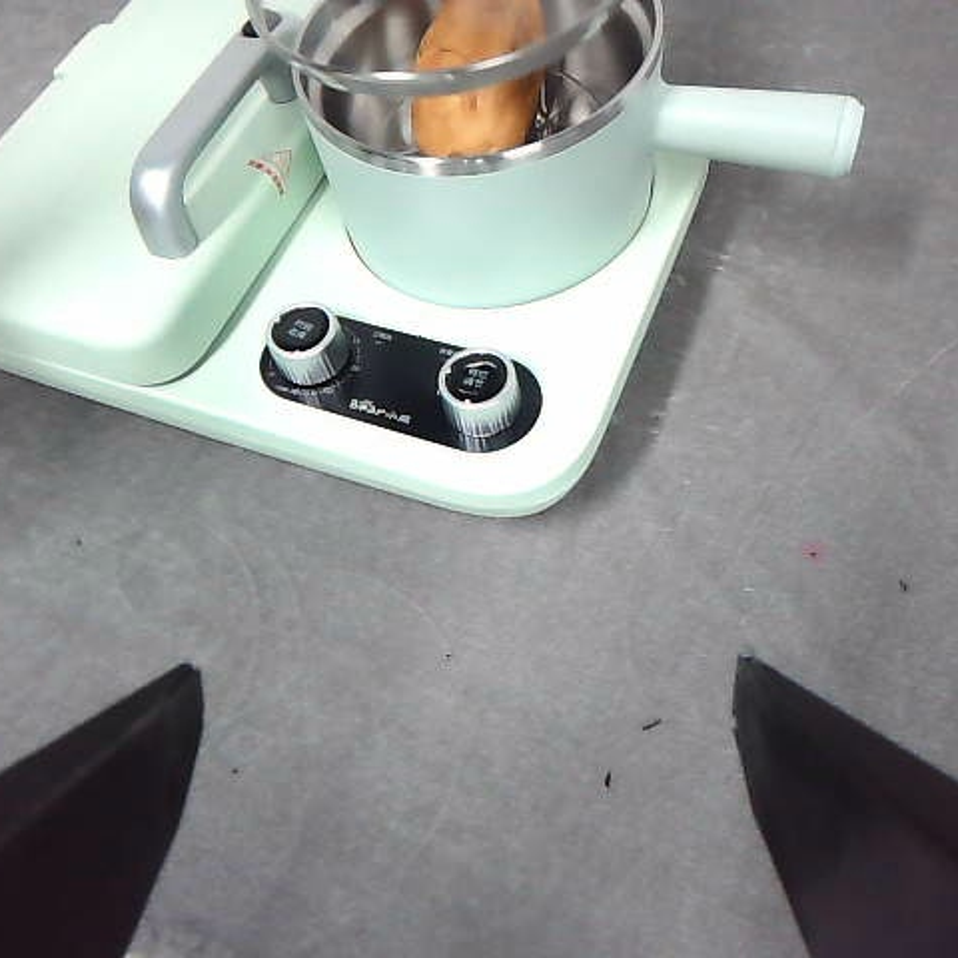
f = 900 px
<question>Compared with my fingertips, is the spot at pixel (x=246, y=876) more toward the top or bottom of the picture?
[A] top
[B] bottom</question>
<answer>B</answer>
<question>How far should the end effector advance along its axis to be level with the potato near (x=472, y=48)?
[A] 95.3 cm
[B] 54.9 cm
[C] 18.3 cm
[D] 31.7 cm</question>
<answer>D</answer>
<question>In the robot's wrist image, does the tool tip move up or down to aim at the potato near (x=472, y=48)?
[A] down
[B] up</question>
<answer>B</answer>
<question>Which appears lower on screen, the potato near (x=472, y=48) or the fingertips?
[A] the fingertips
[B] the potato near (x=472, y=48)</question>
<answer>A</answer>
